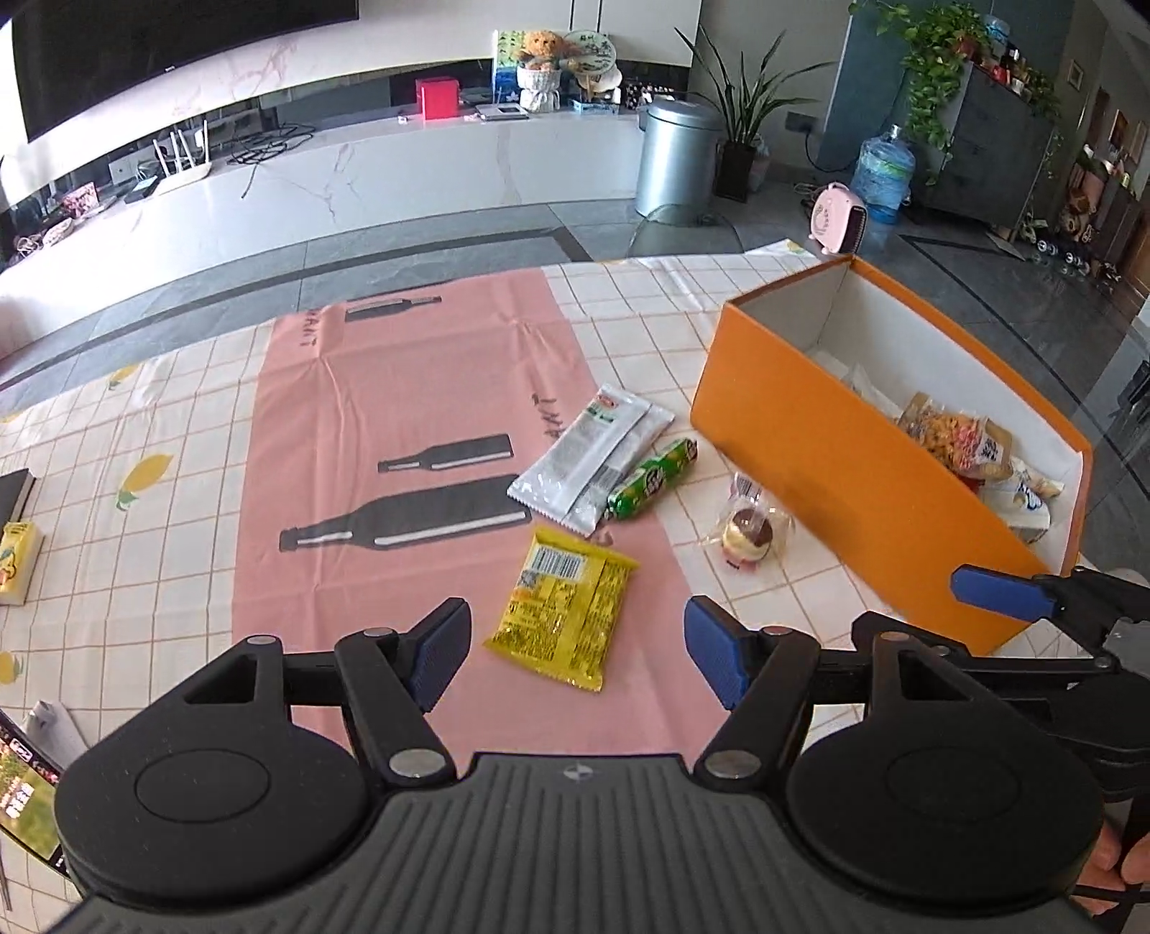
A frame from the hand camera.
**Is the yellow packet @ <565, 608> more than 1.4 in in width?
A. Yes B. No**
A

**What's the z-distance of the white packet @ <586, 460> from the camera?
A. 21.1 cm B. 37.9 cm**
B

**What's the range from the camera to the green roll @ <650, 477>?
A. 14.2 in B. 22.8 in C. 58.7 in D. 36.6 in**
A

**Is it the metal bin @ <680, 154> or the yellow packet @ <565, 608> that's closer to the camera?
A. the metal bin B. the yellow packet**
B

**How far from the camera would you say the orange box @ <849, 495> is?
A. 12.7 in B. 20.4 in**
A

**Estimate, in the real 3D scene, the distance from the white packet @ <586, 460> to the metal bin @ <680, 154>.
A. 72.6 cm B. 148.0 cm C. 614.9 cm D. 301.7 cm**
B

